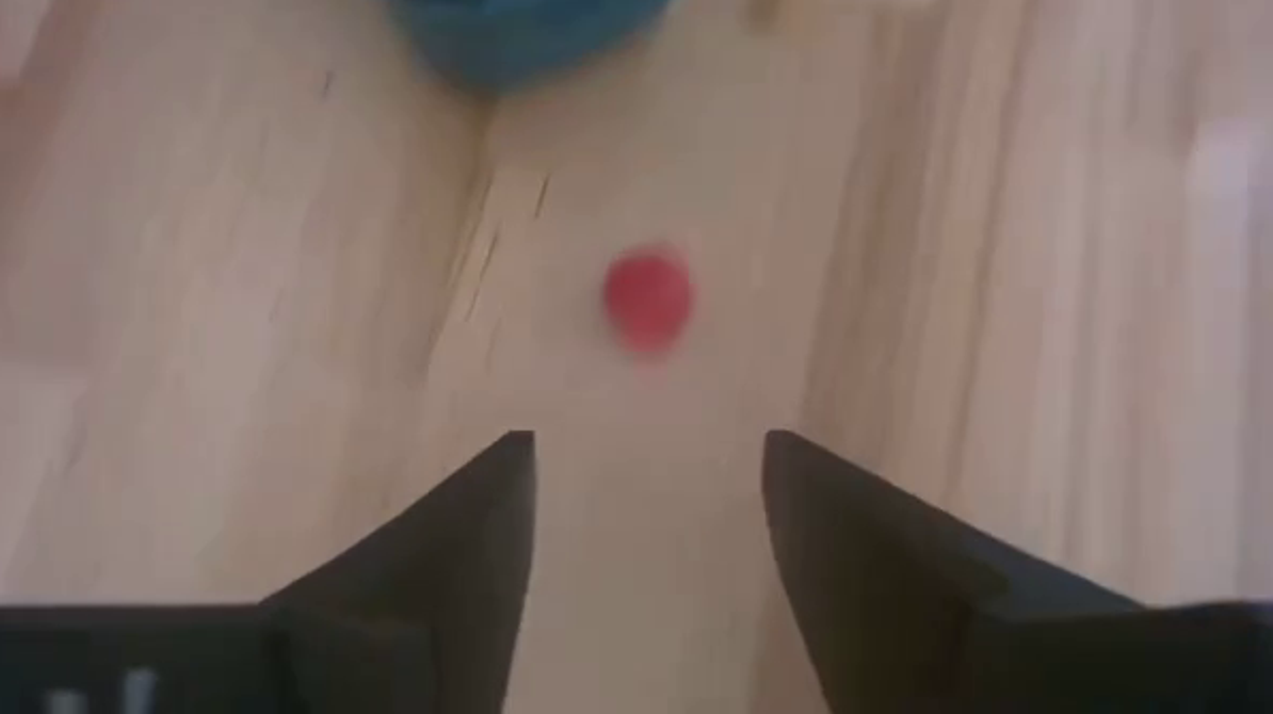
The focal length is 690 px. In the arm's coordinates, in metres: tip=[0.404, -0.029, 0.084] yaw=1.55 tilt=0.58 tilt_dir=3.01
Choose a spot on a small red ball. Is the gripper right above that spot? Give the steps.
Small red ball: pixel (649, 297)
Spot straight below the gripper: (606, 468)
Offset right in the image ≈ 0.010 m
Offset up in the image ≈ 0.045 m
Image right, in the arm's axes = (cos(yaw), sin(yaw)) = (cos(1.55), sin(1.55)) = (0.021, 1.000)
Image up, in the arm's axes = (-sin(yaw), cos(yaw)) = (-1.000, 0.021)
Move = offset right * image right + offset up * image up = 0.010 * (0.021, 1.000) + 0.045 * (-1.000, 0.021) = (-0.045, 0.011) m
Goal = tip + move = (0.404, -0.029) + (-0.045, 0.011) = (0.359, -0.018) m
Distance to move = sqrt((-0.045)^2 + 0.011^2) = 0.046 m
Lined up (within 0.02 m)? 0.046 >= 0.02, so no
